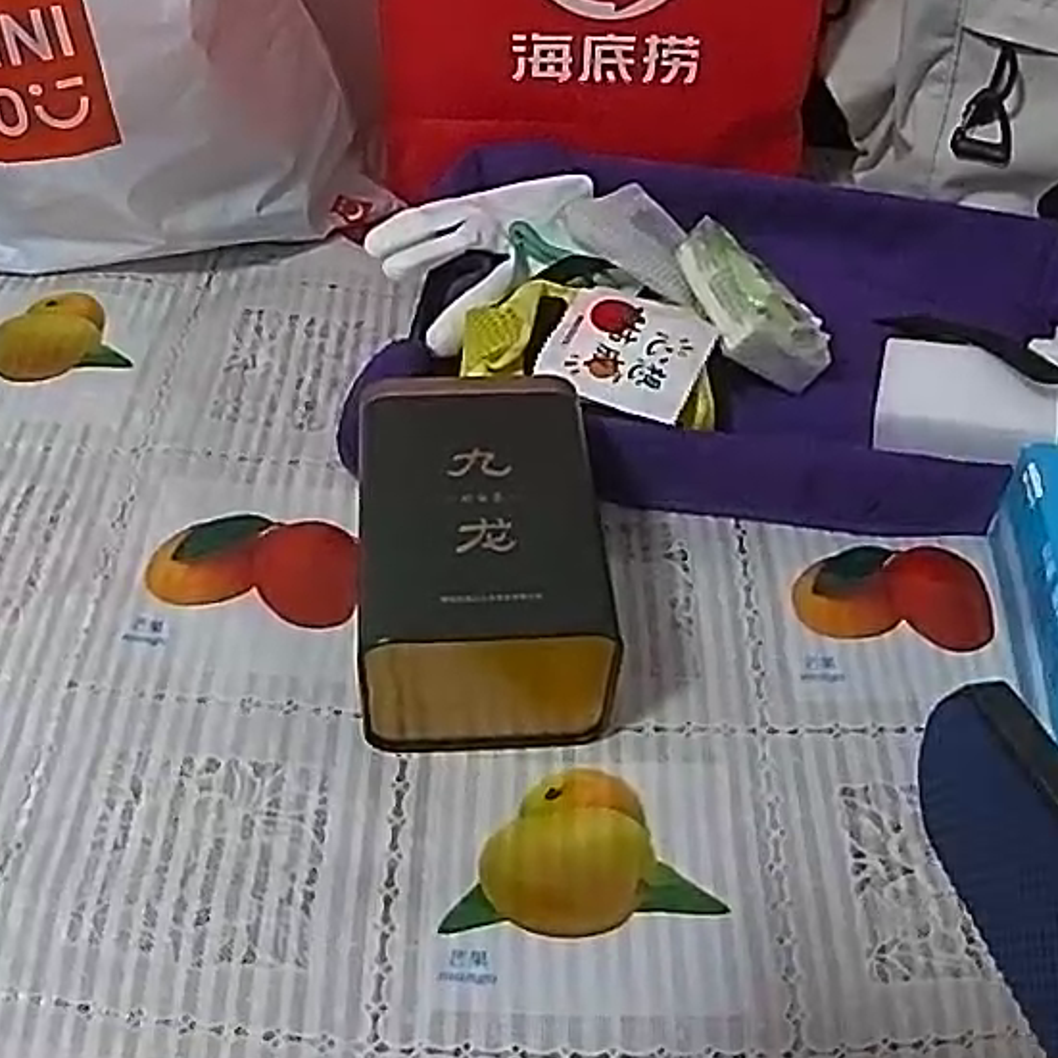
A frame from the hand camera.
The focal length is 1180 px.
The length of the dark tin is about 13.2 cm.
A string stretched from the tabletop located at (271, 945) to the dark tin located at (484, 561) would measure 13.7 cm.
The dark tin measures 7.8 cm across.
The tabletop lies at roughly 32.2 cm from the camera.
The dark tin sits 36.5 cm from the camera.
